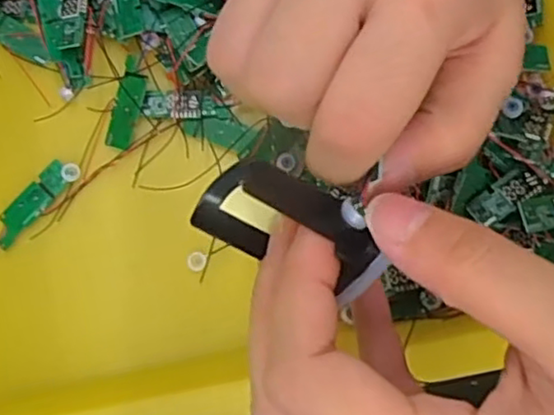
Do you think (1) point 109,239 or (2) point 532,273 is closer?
(2) point 532,273

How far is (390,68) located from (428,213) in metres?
0.034

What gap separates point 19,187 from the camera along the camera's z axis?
281 millimetres

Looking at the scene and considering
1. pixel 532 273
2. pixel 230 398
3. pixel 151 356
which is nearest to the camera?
pixel 532 273

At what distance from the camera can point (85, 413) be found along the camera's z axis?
0.242 metres

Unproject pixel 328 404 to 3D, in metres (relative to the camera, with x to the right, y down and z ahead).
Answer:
(0.010, 0.038, 0.134)

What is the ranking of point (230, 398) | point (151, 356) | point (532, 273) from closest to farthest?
point (532, 273), point (230, 398), point (151, 356)

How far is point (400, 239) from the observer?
0.148 m

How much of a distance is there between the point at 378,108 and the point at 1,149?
0.665ft

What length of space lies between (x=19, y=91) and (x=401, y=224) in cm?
20.6

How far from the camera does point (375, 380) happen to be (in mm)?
137

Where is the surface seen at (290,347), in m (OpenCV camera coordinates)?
(0.003, 0.028, 0.139)

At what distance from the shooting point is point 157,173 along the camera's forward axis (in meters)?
0.279

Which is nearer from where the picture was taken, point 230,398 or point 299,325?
point 299,325

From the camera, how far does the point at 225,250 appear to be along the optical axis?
0.278 m

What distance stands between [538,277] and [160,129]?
18.6 centimetres

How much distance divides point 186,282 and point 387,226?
5.63 inches

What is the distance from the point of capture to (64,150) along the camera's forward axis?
0.930 feet

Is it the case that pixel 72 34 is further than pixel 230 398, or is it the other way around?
pixel 72 34

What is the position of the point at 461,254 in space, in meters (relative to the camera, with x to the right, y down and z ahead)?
(0.038, 0.009, 0.139)

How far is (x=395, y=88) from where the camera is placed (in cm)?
14.1

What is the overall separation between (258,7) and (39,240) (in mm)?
168

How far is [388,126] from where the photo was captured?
0.143 metres
